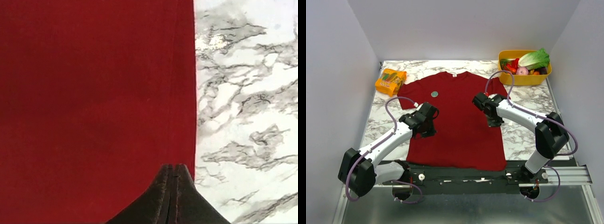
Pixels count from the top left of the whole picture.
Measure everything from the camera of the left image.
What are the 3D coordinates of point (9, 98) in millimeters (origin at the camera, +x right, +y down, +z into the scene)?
(-74, -7, 177)

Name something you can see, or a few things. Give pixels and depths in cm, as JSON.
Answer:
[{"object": "shirt", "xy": [50, 57], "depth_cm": 17.2}]

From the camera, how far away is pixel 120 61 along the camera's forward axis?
0.180m

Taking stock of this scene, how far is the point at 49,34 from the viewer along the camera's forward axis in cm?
16.7

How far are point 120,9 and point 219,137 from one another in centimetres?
11.5

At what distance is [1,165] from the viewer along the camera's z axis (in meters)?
0.193

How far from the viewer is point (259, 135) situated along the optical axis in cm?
23.7

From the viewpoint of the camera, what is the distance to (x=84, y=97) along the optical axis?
0.185 meters

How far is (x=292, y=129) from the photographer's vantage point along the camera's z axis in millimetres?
243

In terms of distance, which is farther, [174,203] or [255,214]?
[255,214]

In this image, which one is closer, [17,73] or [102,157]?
[17,73]

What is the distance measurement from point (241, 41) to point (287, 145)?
0.350 feet

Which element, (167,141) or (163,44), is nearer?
(163,44)

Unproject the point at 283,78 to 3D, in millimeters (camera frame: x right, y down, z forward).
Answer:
(97, -25, 218)

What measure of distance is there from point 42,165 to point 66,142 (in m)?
0.021

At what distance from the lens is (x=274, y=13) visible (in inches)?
7.65

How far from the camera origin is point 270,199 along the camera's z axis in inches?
10.90

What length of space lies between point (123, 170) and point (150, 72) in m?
0.069
